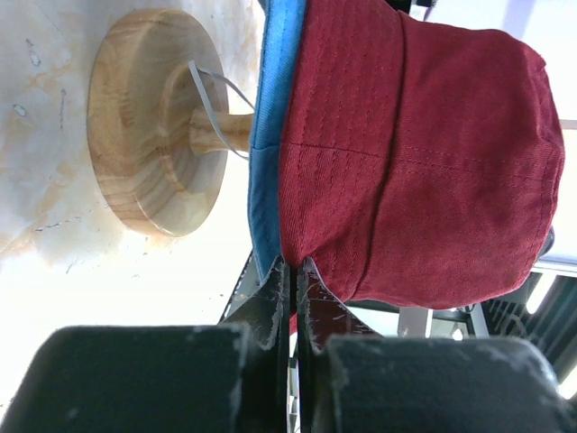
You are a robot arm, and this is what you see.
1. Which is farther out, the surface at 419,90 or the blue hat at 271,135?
The surface at 419,90.
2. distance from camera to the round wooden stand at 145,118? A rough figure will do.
20 cm.
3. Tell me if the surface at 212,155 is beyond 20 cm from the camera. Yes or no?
Yes.
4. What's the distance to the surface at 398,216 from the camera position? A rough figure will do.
17 cm.
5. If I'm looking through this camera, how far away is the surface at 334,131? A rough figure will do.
15 cm.
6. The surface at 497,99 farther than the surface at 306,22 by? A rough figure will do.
4 cm.
